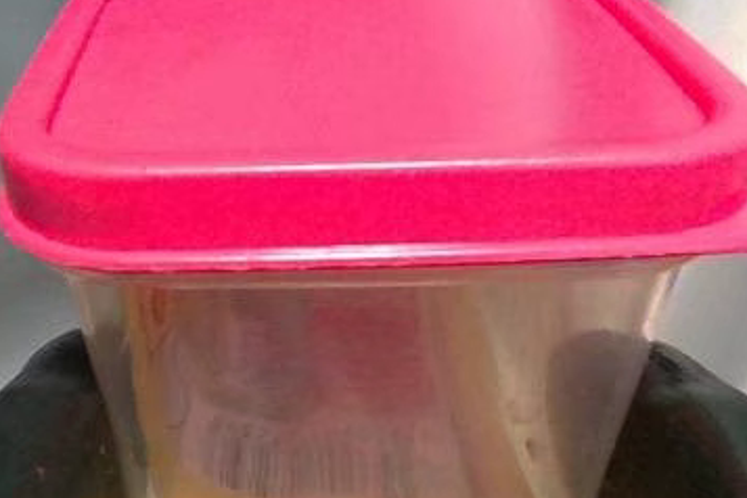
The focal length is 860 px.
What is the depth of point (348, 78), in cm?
7.8
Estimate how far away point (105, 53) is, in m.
0.088
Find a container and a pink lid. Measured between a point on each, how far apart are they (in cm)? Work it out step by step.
Container: pixel (371, 172), depth ≈ 6.1 cm
Pink lid: pixel (375, 82), depth ≈ 7.7 cm
Difference in the image plane ≈ 1.0 cm
Depth difference = 7.7 - 6.1 = 1.6 cm
Distance = sqrt(difference in the image plane^2 + depth difference^2) = sqrt(1.0^2 + 1.6^2) = 1.9 cm
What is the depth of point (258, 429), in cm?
8.5
